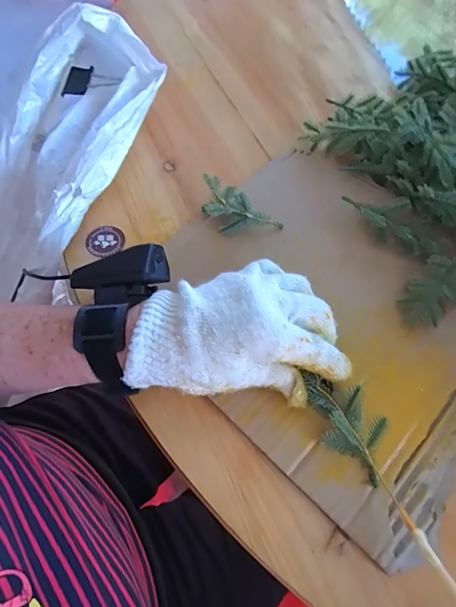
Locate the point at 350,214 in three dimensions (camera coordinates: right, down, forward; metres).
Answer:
(0.110, -0.081, 0.341)

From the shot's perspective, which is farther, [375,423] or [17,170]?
[17,170]

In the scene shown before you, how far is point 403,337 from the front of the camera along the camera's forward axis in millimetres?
295

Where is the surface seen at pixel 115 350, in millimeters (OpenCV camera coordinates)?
(-71, 30, 240)

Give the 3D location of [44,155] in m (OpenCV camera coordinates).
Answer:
(-0.187, -0.151, 0.386)

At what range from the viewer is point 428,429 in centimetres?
26.4

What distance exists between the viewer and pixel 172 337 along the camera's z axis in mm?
228

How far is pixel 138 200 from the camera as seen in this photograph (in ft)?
1.185

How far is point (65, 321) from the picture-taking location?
254mm

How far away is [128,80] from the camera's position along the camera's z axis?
1.293 feet

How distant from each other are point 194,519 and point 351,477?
0.876ft

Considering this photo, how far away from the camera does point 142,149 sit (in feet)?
1.286

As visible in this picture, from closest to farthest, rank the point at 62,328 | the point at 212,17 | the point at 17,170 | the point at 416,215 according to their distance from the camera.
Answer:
the point at 62,328
the point at 416,215
the point at 17,170
the point at 212,17

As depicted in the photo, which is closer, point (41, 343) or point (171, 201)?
point (41, 343)

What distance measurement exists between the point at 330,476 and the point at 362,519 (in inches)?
1.21

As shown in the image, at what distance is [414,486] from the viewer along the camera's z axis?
0.250 meters

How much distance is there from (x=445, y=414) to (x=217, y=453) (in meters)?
0.164

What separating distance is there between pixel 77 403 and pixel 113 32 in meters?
0.414

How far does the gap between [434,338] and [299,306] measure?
0.126 metres

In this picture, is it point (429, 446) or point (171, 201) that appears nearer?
point (429, 446)

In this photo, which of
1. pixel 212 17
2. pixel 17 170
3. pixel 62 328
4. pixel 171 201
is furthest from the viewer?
pixel 212 17

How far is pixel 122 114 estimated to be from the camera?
361mm

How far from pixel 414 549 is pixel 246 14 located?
663mm
